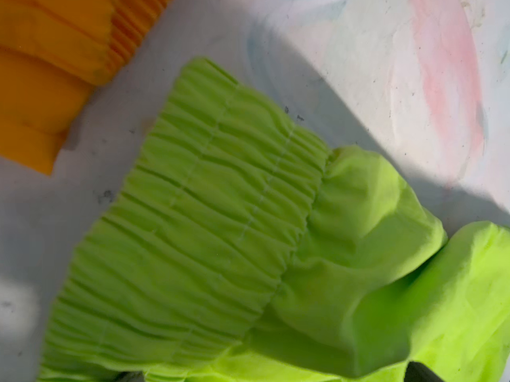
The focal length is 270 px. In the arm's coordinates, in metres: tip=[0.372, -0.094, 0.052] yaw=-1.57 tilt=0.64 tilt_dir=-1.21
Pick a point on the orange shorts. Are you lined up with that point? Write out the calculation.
Orange shorts: pixel (6, 44)
Going straight down, the gripper lands at: (255, 353)
Gap right in the image ≈ -0.055 m
Gap up in the image ≈ 0.094 m
Image right, in the arm's axes = (cos(yaw), sin(yaw)) = (cos(-1.57), sin(-1.57)) = (0.001, -1.000)
Image up, in the arm's axes = (-sin(yaw), cos(yaw)) = (1.000, 0.001)
Move = gap right · image right + gap up · image up = -0.055 · (0.001, -1.000) + 0.094 · (1.000, 0.001) = (0.094, 0.055) m
Goal = tip + move = (0.372, -0.094) + (0.094, 0.055) = (0.466, -0.039) m
Length of the move = √(0.094² + 0.055²) = 0.109 m
Lined up (within 0.02 m)? 0.109 ≥ 0.02, so no
